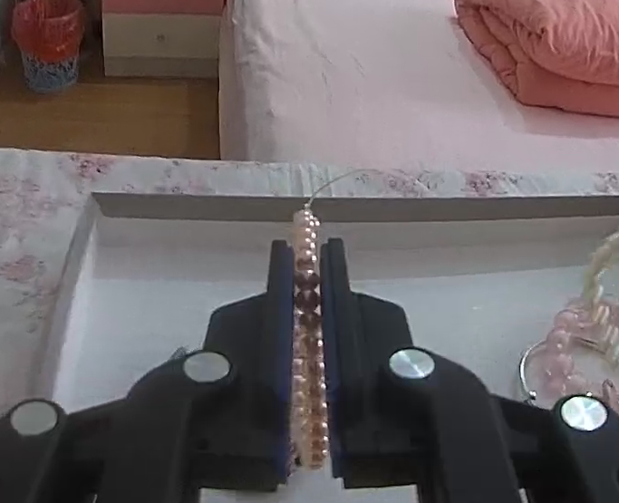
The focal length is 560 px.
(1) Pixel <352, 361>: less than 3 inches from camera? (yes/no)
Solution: no
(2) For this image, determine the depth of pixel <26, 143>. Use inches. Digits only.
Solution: 60.3
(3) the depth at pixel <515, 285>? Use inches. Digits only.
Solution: 11.7
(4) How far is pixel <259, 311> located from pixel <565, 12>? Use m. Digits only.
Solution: 1.224
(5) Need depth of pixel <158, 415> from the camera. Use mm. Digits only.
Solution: 75
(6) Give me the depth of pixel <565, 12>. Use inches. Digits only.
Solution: 41.4
